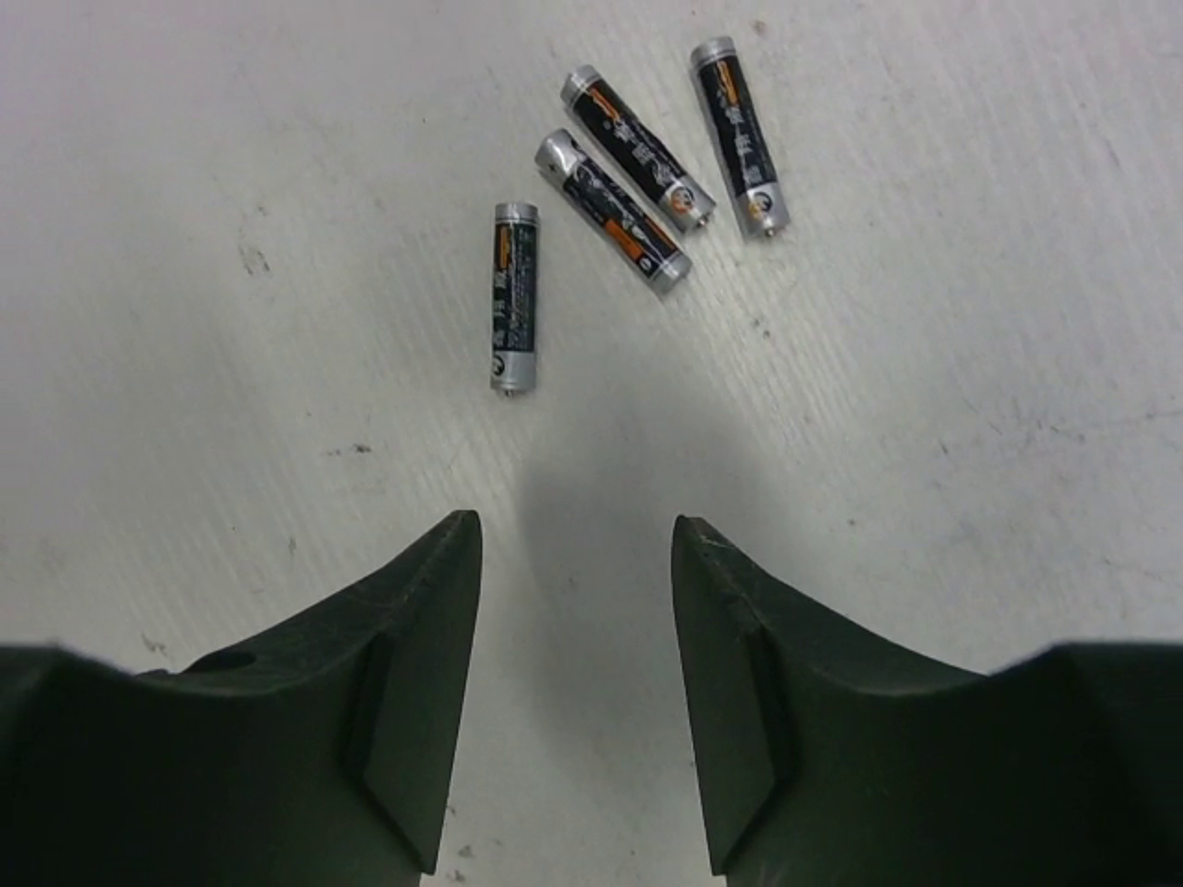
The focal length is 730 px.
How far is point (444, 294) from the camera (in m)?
0.17
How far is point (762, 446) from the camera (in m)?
0.17
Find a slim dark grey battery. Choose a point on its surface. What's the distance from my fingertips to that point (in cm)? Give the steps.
Where the fingertips would meet: at (573, 532), depth ≈ 14.9 cm
Slim dark grey battery: at (721, 82), depth ≈ 15.5 cm
Ahead = object depth - fingertip depth = 15.5 - 14.9 = 0.6 cm
Right of the fingertips ≈ 3.2 cm
Down from the fingertips ≈ -9.5 cm
Distance = √(ahead² + right² + down²) = √(0.6² + 3.2² + (-9.5)²) = 10.0 cm
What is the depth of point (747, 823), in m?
0.08
